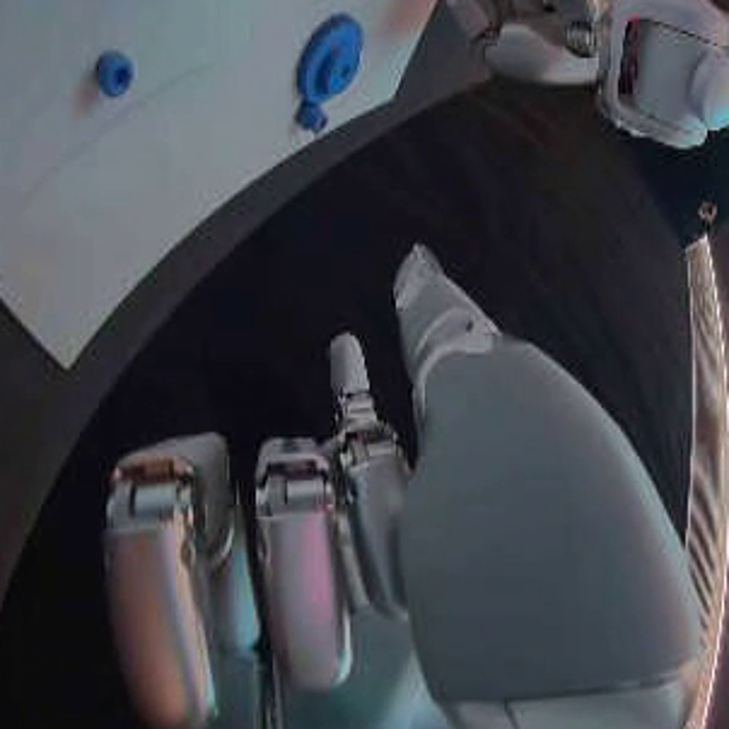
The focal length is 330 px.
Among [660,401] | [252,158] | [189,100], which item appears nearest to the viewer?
[189,100]

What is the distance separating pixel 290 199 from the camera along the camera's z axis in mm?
357

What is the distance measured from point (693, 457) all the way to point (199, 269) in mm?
1928

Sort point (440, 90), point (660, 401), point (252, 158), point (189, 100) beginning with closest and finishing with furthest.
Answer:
point (189, 100) → point (252, 158) → point (440, 90) → point (660, 401)

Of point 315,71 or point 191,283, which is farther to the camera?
point 191,283

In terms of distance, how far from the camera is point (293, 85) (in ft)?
0.704

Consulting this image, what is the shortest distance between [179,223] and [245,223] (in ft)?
0.329

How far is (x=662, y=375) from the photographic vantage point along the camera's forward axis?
108.7 cm

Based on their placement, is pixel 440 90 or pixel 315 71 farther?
pixel 440 90

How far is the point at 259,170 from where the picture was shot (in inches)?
10.10

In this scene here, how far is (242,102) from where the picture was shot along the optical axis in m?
0.188

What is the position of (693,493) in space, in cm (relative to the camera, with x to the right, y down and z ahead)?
(149.1, 45.1, 91.9)

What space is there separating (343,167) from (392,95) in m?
0.096

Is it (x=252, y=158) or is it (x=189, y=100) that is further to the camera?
(x=252, y=158)

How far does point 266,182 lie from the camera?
0.300 meters

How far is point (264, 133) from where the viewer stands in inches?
9.04

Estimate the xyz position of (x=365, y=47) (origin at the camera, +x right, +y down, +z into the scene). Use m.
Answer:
(-0.011, -0.222, 0.241)

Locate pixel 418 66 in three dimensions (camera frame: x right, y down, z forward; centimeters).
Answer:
(5.3, -31.0, 35.7)

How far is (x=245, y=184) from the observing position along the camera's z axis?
25.2 centimetres

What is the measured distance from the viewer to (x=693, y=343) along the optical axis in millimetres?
1337

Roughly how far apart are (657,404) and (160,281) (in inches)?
63.67

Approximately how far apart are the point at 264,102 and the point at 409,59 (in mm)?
199

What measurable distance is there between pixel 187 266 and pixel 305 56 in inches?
6.57
